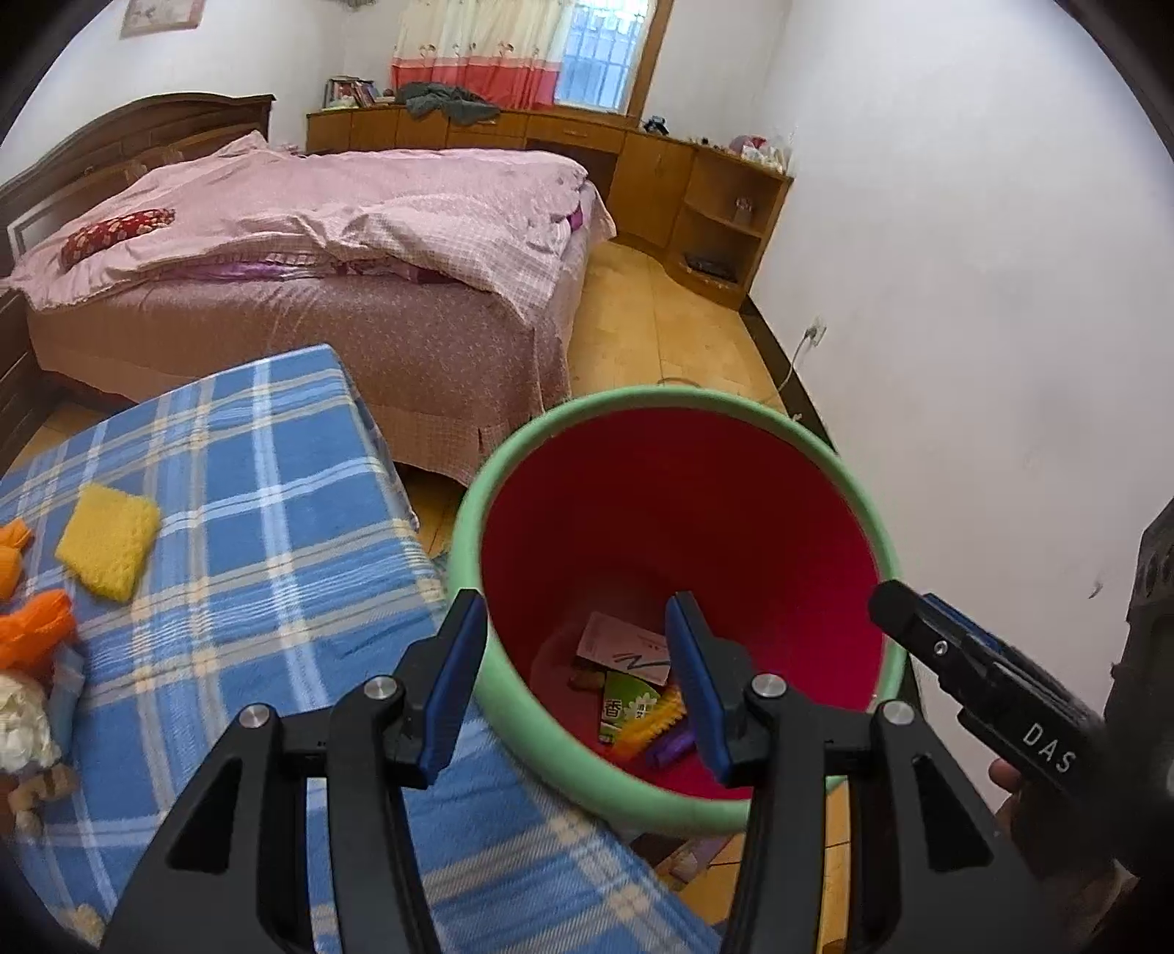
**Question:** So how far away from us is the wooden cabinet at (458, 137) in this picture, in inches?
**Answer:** Around 85 inches

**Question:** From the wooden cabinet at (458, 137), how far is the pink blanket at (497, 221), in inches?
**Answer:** Around 96 inches

